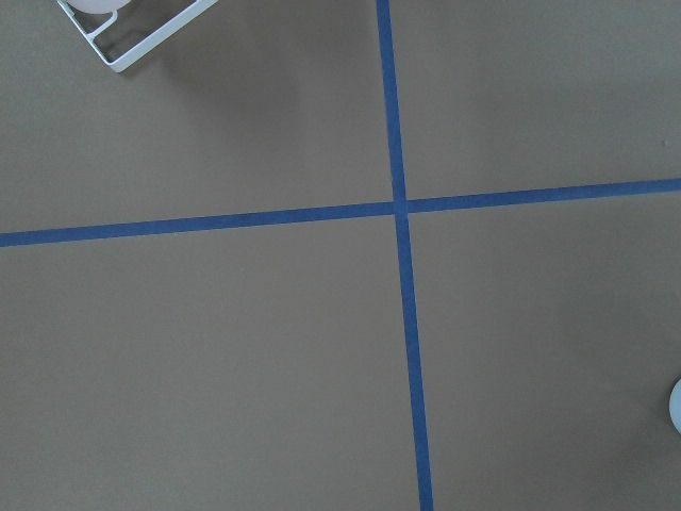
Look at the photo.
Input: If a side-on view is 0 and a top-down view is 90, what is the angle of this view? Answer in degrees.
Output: 89°
